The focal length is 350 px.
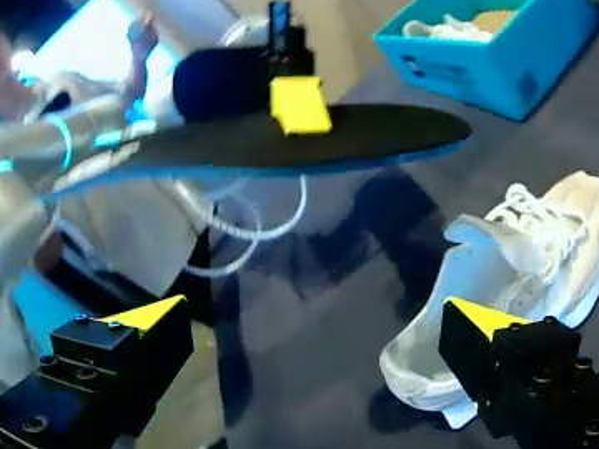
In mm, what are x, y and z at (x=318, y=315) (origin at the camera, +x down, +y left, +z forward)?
(135, -27, 508)

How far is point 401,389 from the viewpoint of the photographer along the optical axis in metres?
0.249

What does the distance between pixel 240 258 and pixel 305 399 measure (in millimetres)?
408

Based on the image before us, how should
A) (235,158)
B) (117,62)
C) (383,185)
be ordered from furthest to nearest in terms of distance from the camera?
(117,62), (383,185), (235,158)

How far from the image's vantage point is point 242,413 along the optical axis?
47.7cm

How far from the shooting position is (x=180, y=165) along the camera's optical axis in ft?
0.469

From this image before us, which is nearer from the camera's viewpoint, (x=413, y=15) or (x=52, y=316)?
(x=413, y=15)

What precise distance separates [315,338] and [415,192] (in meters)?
0.265

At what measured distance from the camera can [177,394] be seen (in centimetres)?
191.7

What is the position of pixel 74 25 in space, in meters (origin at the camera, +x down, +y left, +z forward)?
(-0.972, 1.198, 1.322)

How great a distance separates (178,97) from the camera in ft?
0.800

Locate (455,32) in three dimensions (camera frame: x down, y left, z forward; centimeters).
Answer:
(-32.7, -27.1, 49.8)

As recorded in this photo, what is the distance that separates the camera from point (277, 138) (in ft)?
0.530

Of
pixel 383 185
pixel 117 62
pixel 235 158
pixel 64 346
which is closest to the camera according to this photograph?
pixel 64 346

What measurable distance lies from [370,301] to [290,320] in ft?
0.478

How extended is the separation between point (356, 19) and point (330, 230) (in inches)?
68.20

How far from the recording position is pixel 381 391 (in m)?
0.361

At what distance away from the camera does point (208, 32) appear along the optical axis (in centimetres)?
159.3

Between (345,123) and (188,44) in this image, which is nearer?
(345,123)

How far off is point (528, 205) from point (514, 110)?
245mm

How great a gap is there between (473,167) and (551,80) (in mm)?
200

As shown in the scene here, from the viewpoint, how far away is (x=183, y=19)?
155.5 centimetres
